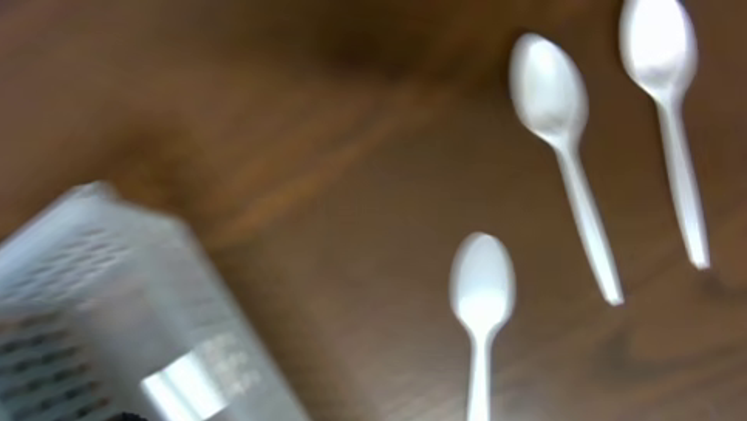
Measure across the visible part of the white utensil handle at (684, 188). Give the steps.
Real size ≈ 10.2 cm
Edges: (667, 103), (700, 268)
Apparent size = √((700 - 667)² + (268 - 103)²) = 168 px
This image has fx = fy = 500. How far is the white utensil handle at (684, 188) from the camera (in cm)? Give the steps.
Distance from the camera = focal length · real size / apparent size = 500 · 10.2 / 168 = 30.4 cm
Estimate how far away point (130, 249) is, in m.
0.336
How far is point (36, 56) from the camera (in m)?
0.342
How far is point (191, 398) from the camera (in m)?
0.338
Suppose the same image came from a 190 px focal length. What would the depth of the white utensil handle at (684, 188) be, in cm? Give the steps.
Distance from the camera = focal length · real size / apparent size = 190 · 10.2 / 168 = 11.5 cm
